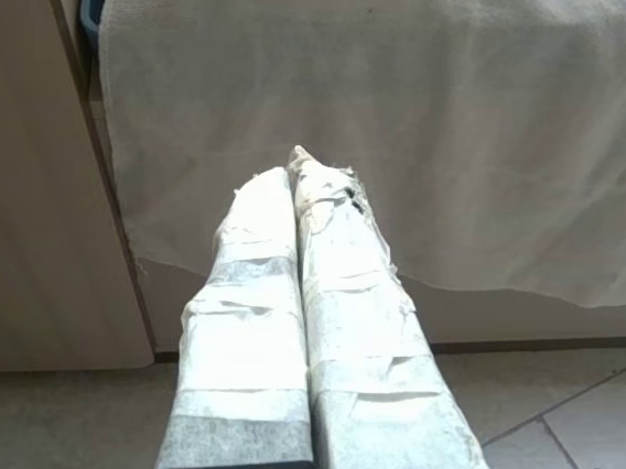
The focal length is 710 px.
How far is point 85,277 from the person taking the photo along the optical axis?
51.1 cm

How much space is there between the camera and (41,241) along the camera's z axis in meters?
0.461

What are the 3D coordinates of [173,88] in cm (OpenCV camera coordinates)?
(-7.5, -7.7, 36.6)

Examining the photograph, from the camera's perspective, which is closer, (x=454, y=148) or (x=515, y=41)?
(x=515, y=41)

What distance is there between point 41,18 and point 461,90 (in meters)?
0.216

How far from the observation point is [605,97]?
0.399 meters

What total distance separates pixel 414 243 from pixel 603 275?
0.154 m

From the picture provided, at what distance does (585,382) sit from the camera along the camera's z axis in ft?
2.456

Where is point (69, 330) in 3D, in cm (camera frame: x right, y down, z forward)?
(-21.0, 8.3, 58.7)

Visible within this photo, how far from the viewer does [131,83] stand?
361 mm

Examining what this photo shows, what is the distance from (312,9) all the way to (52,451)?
0.525 meters

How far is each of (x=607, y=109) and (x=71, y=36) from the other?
0.290m

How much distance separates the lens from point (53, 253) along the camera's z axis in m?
0.476

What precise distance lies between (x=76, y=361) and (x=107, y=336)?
0.219 ft

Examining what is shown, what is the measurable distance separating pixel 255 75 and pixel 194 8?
0.048 metres

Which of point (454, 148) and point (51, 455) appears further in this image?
point (51, 455)

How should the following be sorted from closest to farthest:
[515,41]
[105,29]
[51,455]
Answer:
[105,29] < [515,41] < [51,455]

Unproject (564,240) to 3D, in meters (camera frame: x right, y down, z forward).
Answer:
(0.175, 0.004, 0.521)

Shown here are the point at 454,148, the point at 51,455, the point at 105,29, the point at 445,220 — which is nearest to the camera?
the point at 105,29

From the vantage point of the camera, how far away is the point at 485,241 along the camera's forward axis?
1.675ft

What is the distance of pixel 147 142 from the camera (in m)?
0.394

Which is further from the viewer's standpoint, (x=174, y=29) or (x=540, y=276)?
(x=540, y=276)

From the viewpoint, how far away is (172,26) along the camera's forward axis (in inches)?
13.49
